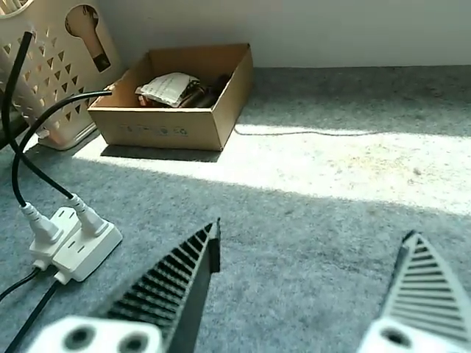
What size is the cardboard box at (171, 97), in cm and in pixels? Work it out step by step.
Physical size ≈ 16.8 cm
Opposite edges: (101, 97), (247, 97)
Size in the image = 247 − 101 = 146 px
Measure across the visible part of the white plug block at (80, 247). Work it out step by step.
Physical size ≈ 3.1 cm
Opposite edges: (70, 238), (99, 264)
Size in the image = √((99 − 70)² + (264 − 238)²) = 39 px
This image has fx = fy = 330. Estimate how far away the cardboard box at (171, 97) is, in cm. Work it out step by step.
Distance = focal length × physical size ÷ size in the image = 330 × 16.8 ÷ 146 = 38.0 cm
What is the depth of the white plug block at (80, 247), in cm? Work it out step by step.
Distance = focal length × physical size ÷ size in the image = 330 × 3.1 ÷ 39 = 26.2 cm
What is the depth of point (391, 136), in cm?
31.5
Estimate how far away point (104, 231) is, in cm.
26.8
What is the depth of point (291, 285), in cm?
22.5
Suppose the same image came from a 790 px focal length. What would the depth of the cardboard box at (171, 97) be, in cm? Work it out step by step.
Distance = focal length × physical size ÷ size in the image = 790 × 16.8 ÷ 146 = 90.9 cm
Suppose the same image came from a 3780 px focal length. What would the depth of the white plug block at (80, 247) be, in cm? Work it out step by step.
Distance = focal length × physical size ÷ size in the image = 3780 × 3.1 ÷ 39 = 300.5 cm
